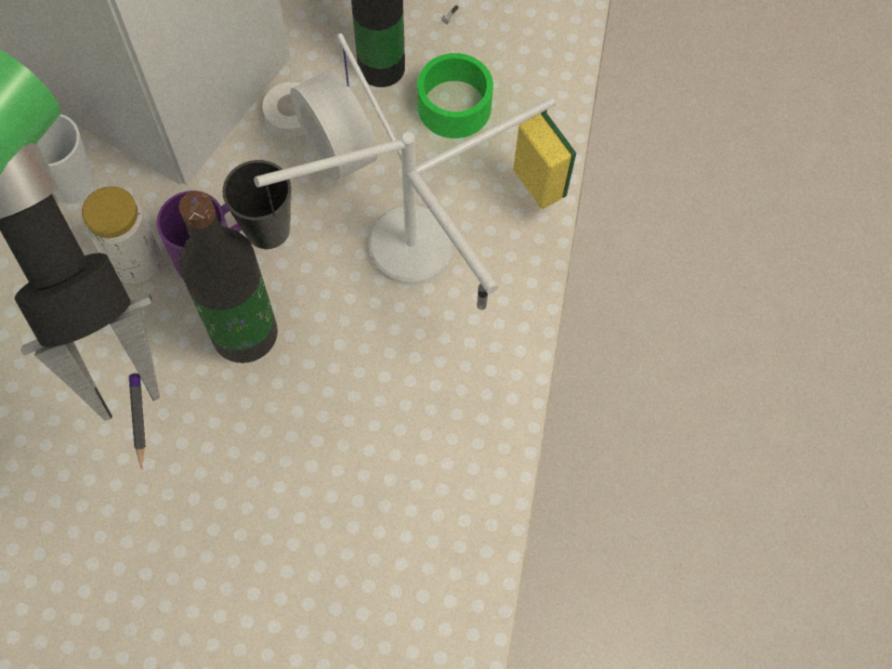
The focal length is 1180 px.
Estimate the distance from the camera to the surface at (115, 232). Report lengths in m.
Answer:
1.25
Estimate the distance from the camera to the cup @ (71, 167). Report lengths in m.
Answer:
1.33
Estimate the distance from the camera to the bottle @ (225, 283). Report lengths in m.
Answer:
1.15
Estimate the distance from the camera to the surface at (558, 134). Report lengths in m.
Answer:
1.27
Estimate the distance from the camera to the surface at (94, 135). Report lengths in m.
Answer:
1.44
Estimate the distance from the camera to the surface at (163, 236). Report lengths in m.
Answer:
1.29
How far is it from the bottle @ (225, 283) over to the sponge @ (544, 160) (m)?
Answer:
0.36
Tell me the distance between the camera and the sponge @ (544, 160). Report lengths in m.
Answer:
1.26
